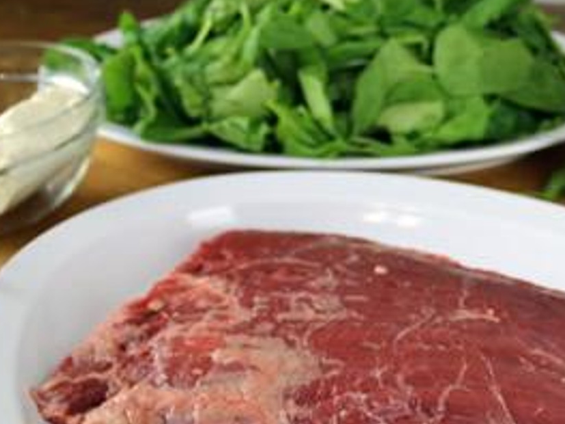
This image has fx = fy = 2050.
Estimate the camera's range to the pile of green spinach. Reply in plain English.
Around 110.5 cm.
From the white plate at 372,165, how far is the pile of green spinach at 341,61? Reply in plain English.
Roughly 6.7 cm in a straight line.
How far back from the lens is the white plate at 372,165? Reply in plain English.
The camera is 107.7 cm from the white plate at 372,165.
